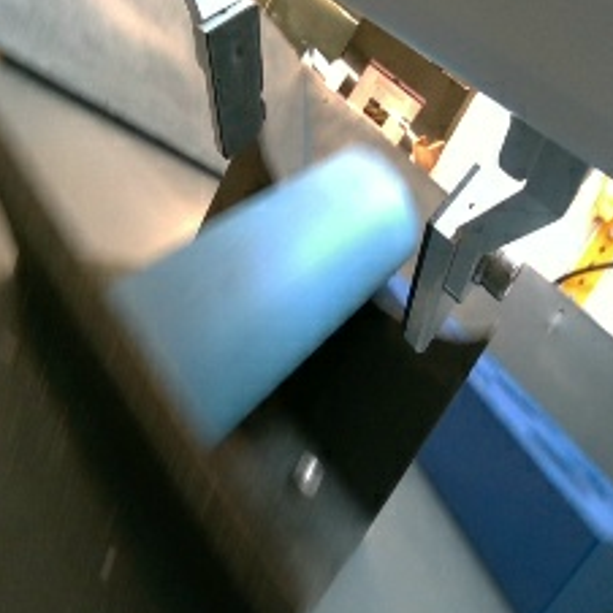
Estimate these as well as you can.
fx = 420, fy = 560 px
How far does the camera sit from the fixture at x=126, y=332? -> 7.8 cm.
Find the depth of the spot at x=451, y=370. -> 14.6 cm.
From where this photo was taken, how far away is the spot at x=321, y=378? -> 16.5 cm.
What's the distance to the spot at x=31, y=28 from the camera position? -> 26.3 cm.
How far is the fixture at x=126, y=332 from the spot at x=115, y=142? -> 25.6 cm.
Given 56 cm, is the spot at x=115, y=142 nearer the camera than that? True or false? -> True.
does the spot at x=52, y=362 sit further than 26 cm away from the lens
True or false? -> False.
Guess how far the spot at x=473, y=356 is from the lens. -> 14.3 cm.
